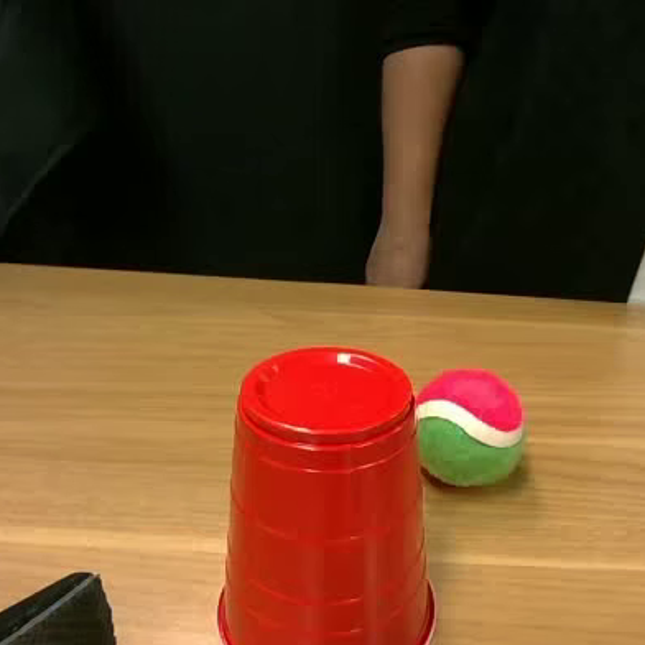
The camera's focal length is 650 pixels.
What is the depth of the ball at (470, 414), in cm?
34.5
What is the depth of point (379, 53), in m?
0.581
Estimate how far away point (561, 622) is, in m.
0.287
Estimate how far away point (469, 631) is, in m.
0.280
